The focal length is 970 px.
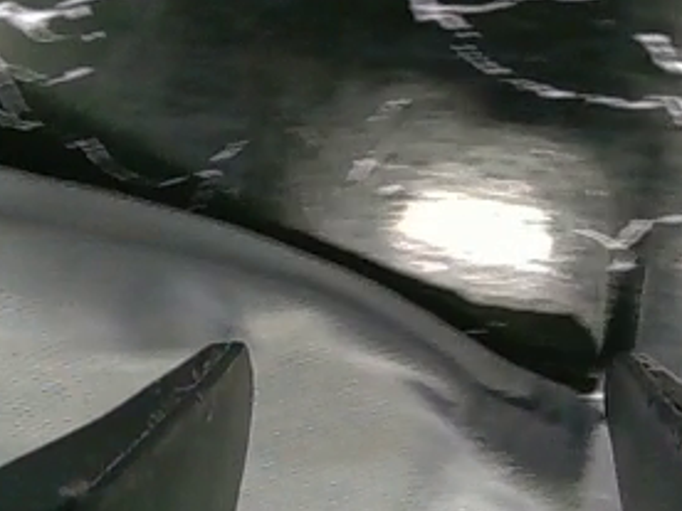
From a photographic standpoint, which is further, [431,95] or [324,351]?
[324,351]

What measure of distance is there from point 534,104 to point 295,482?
8.6 cm

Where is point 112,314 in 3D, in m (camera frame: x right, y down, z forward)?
(-0.034, 0.009, 0.147)

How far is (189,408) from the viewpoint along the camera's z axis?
0.12m

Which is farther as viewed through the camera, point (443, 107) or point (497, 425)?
point (497, 425)

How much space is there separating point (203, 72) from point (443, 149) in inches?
1.31

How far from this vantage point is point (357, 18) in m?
0.12

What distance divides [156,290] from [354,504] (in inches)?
2.36

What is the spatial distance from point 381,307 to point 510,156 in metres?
0.03

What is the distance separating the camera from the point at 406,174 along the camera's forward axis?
0.13 meters

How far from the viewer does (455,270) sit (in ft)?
0.47

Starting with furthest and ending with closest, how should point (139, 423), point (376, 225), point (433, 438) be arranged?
point (433, 438) > point (376, 225) > point (139, 423)

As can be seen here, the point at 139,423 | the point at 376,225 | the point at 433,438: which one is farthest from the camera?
the point at 433,438

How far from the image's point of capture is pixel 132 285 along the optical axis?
0.14 meters

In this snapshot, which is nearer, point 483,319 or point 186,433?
point 186,433

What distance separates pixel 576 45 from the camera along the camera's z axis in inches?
4.67

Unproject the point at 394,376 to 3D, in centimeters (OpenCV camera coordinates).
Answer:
(0.9, 1.9, 15.4)

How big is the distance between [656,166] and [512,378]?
0.04 meters

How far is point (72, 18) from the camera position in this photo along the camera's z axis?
12.7cm

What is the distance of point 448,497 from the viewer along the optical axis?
0.567ft

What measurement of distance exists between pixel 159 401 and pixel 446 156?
0.162 ft

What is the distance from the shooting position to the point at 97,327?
0.15 meters

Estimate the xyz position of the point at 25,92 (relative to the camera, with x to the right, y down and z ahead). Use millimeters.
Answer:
(-42, -22, 135)
